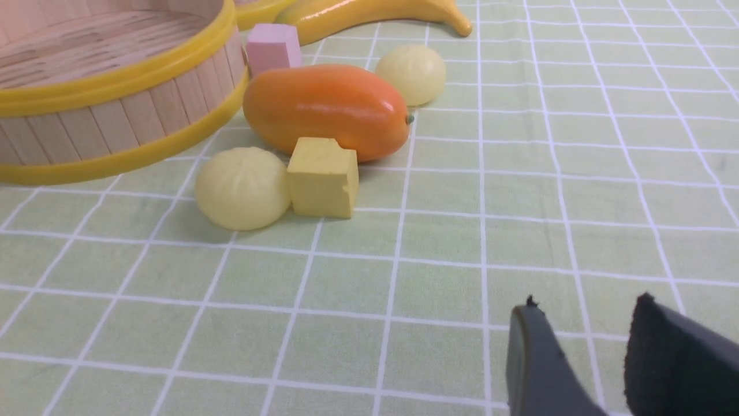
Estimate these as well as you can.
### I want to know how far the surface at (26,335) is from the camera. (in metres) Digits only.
0.258

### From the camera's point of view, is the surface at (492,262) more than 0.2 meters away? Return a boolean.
True

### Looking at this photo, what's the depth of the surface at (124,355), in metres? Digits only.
0.247

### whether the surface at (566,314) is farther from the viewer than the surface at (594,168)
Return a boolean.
False

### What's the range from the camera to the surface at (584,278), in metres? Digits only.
0.266

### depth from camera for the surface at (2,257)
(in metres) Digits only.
0.298

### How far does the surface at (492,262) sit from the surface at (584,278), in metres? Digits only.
0.046

